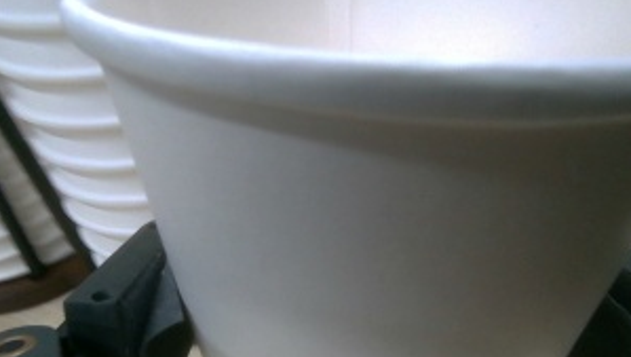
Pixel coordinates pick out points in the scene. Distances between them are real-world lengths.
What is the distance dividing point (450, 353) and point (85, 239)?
173 millimetres

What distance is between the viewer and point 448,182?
0.039 m

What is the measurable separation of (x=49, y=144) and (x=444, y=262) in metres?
0.156

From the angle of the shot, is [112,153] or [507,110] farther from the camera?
[112,153]

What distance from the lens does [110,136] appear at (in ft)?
0.502

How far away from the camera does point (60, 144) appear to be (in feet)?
0.516

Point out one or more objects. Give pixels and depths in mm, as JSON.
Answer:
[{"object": "cup", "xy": [427, 239], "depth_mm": 43}]

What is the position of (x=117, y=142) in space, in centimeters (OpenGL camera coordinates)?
(-6.6, 1.2, -15.4)

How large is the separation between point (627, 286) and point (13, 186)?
8.76 inches

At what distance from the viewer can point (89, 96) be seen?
5.74 inches

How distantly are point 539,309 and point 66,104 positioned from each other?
5.80 inches

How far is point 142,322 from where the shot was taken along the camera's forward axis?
0.068 meters

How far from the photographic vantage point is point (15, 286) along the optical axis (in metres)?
0.223

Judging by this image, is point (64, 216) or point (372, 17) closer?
point (372, 17)

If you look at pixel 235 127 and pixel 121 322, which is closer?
pixel 235 127

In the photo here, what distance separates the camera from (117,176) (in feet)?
0.528

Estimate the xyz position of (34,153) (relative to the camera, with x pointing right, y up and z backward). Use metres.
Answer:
(-0.103, 0.009, -0.170)

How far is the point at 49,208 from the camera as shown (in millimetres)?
184
